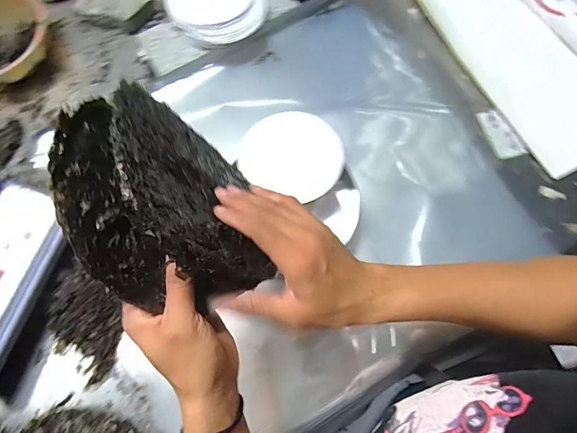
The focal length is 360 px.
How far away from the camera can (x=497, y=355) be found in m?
0.46

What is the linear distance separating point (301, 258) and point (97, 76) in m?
0.56

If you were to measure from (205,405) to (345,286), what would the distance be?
0.14 meters

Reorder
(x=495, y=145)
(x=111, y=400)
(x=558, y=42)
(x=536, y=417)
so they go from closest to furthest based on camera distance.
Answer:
(x=536, y=417)
(x=111, y=400)
(x=495, y=145)
(x=558, y=42)

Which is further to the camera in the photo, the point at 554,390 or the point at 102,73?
the point at 102,73

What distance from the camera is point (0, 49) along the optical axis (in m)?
0.64

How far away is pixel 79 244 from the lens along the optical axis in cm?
23.7

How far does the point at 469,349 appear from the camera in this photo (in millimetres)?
476

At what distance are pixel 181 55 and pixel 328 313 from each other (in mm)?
514

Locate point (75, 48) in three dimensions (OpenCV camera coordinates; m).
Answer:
(-0.393, -0.310, 0.668)

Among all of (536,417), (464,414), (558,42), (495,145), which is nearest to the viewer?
(536,417)

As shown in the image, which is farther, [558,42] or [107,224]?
[558,42]

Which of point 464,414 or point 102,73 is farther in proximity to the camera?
point 102,73

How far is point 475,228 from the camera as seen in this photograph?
0.48m

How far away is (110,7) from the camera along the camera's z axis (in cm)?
64.8

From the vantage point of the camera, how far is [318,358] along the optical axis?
591 millimetres

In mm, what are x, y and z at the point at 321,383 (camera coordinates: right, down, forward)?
(52, 265, 576)

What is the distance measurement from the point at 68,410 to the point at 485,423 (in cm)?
46.1

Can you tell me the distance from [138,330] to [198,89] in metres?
0.48

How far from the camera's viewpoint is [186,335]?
0.26m

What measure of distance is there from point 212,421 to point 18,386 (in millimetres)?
374

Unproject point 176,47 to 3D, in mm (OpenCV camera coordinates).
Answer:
(-189, -284, 610)

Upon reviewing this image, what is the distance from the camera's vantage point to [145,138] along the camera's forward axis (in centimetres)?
28.4
